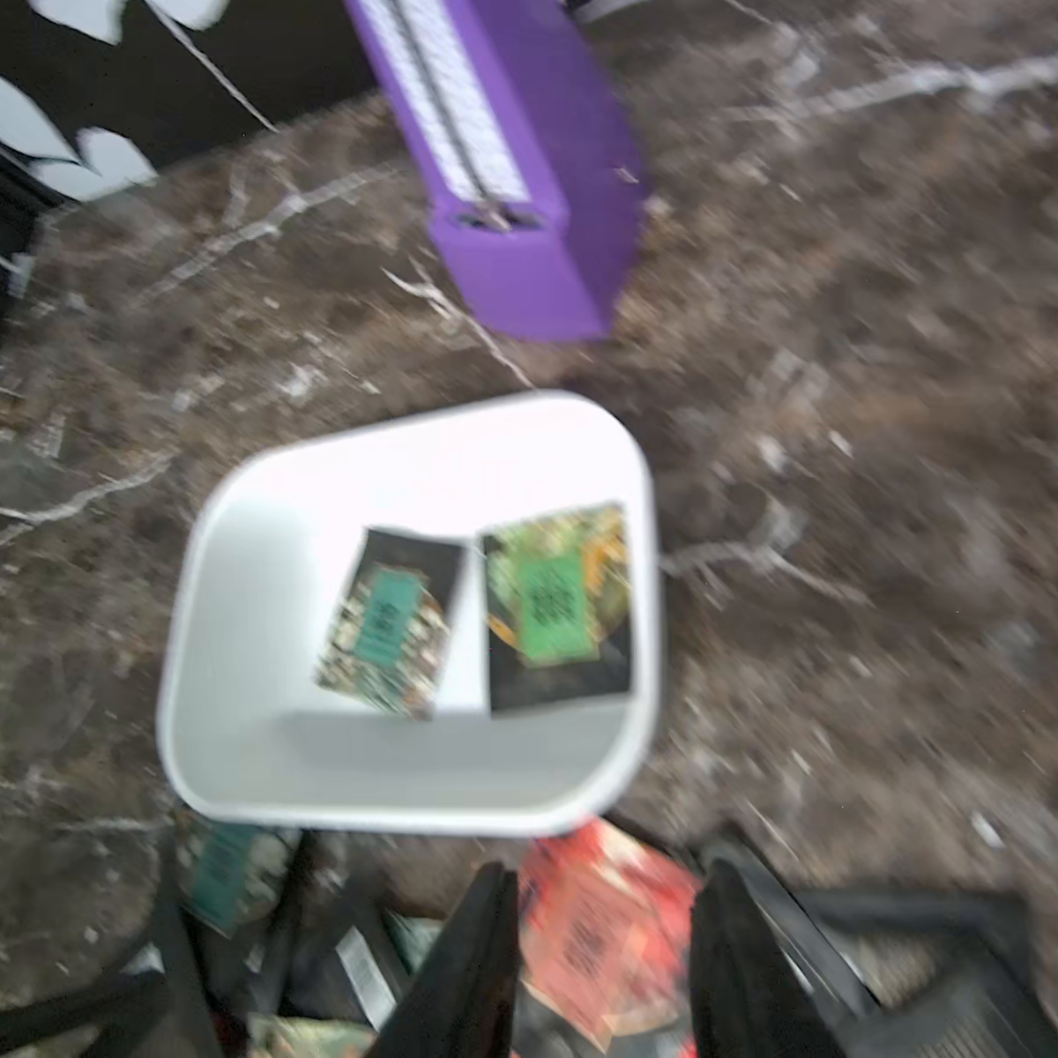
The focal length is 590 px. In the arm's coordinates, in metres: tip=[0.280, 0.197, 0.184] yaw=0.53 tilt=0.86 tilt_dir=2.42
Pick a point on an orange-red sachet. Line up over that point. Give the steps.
Orange-red sachet: at (602, 924)
Where the gripper would land: (737, 812)
Offset right in the image ≈ -0.055 m
Offset up in the image ≈ -0.041 m
Image right, in the arm's axes = (cos(yaw), sin(yaw)) = (cos(0.53), sin(0.53)) = (0.863, 0.506)
Image up, in the arm's axes = (-sin(yaw), cos(yaw)) = (-0.506, 0.863)
Move = offset right * image right + offset up * image up = -0.055 * (0.863, 0.506) + (-0.041) * (-0.506, 0.863) = (-0.027, -0.063) m
New position = tip + move = (0.280, 0.197) + (-0.027, -0.063) = (0.253, 0.134) m
Length of the move = sqrt((-0.027)^2 + (-0.063)^2) = 0.069 m
Lined up before the move (within 0.02 m)? 0.069 >= 0.02, so no
